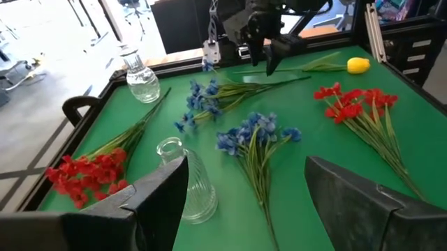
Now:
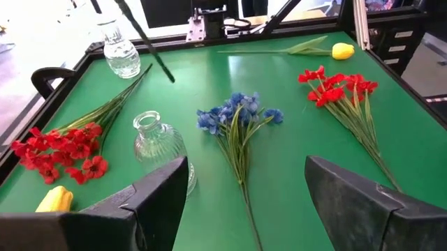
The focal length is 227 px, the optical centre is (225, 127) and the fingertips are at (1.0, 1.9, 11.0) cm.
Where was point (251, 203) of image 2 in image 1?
[274, 225]
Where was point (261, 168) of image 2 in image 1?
[282, 188]
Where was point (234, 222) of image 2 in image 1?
[256, 244]
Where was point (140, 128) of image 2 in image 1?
[162, 154]
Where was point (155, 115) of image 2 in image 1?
[177, 141]
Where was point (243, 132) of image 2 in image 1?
[261, 152]
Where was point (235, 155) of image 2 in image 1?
[254, 176]
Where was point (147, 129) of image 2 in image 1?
[170, 155]
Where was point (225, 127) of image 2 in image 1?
[244, 148]
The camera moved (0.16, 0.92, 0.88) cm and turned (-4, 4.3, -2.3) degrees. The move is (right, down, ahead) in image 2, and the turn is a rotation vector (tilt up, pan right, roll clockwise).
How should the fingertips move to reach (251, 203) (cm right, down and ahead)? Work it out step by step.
In image 1: (274, 225)
Lens distortion: small
Corrected for the turn = (274, 225) rotated by (4, -4.3, 2.3) degrees = (252, 207)
Shift in y = 207 - 203 = 4 px, too small to triangulate
Estimated depth ≈ 30.2 cm
Right of the camera = (x - centre x) · depth / focal length = (251 - 225) · 30.2 / 227 = 3.5 cm
Down from the camera = (y - centre y) · depth / focal length = (203 - 127) · 30.2 / 227 = 10.1 cm
Offset = (right, down, depth) - fingertips = (3.5, 10.1, 30.2) - (1.0, 1.9, 11.0) = (2.5, 8.2, 19.2) cm
Between the fingers? no
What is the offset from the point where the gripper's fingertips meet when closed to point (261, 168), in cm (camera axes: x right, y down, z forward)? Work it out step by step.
In image 1: (282, 188)
Lens distortion: small
Corrected for the turn = (282, 188) rotated by (4, -4.3, 2.3) degrees = (261, 172)
Shift in y = 172 - 168 = 4 px, too small to triangulate
Estimated depth ≈ 34.0 cm
Right of the camera = (x - centre x) · depth / focal length = (261 - 225) · 34.0 / 227 = 5.4 cm
Down from the camera = (y - centre y) · depth / focal length = (168 - 127) · 34.0 / 227 = 6.1 cm
Offset = (right, down, depth) - fingertips = (5.4, 6.1, 34.0) - (1.0, 1.9, 11.0) = (4.4, 4.2, 23.0) cm
Between the fingers? no
